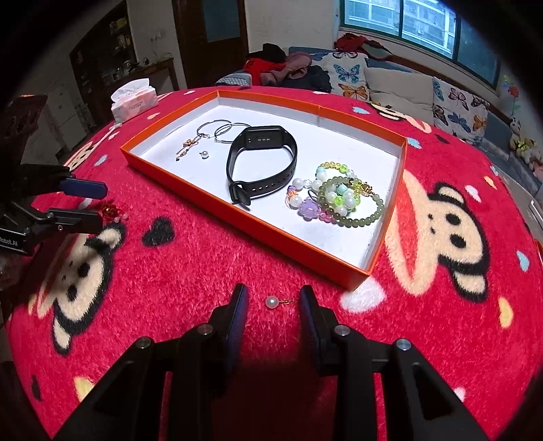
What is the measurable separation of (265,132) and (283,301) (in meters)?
0.166

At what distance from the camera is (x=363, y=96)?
1185mm

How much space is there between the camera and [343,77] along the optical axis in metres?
1.178

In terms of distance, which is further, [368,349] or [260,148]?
[260,148]

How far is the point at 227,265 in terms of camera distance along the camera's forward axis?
0.466 ft

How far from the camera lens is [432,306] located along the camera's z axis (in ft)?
0.364

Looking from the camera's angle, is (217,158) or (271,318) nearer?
(271,318)

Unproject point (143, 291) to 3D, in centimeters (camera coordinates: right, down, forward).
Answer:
(-9.4, 4.2, 12.8)

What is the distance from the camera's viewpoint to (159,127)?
0.779 ft

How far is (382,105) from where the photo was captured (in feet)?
3.674

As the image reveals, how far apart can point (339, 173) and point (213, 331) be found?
6.88 inches

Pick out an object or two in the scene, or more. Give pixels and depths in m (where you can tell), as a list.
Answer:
- black wristband (261, 163): 0.201 m
- dark doorway (210, 37)
- tissue pack (134, 100): 0.341 m

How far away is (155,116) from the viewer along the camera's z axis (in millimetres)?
341

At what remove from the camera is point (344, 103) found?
0.312m

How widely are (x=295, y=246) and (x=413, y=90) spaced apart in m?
1.784

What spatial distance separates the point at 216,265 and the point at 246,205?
0.054 meters

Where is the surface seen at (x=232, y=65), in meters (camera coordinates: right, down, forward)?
(-0.433, -1.852, 1.699)
